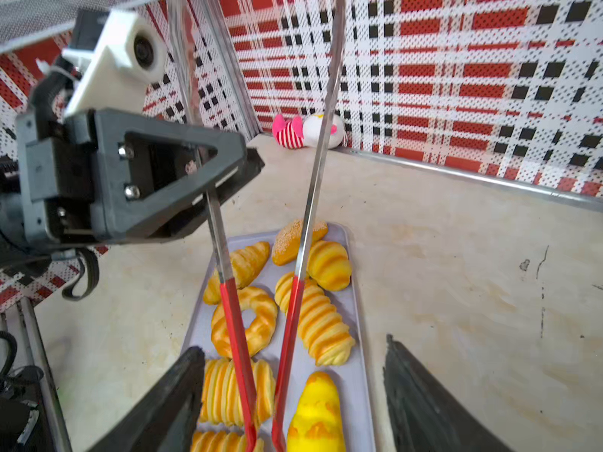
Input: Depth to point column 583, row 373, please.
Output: 28.4 centimeters
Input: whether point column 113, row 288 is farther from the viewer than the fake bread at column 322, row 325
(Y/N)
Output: Y
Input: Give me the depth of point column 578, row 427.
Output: 25.9 centimeters
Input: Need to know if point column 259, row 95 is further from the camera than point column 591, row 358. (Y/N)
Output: Y
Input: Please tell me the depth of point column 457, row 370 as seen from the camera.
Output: 30.9 centimeters
